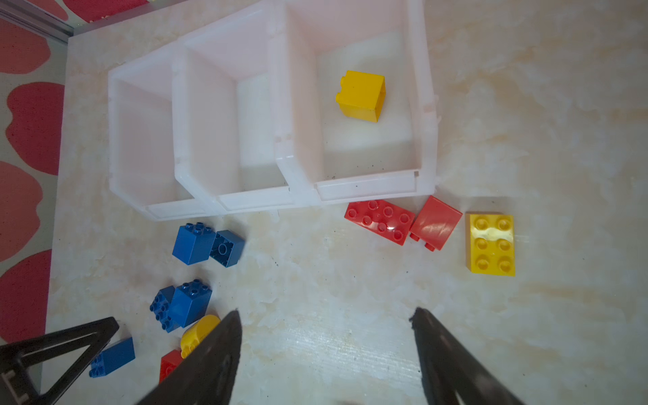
the spot at pixel <455, 295> depth value	22.1 cm
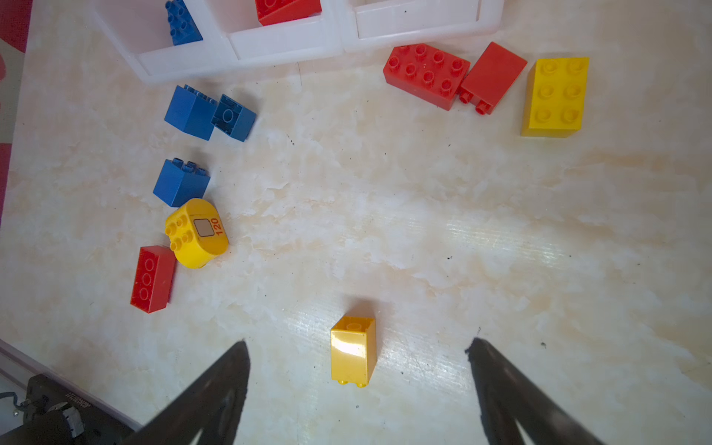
the spot at pixel <127, 89> depth value	33.3 cm
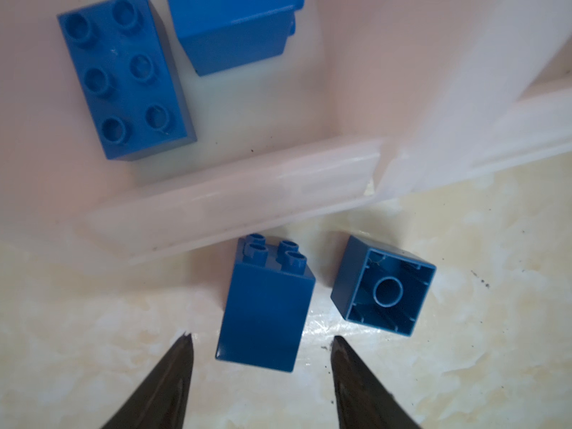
the spot at pixel <394, 379> depth value	14.1 cm
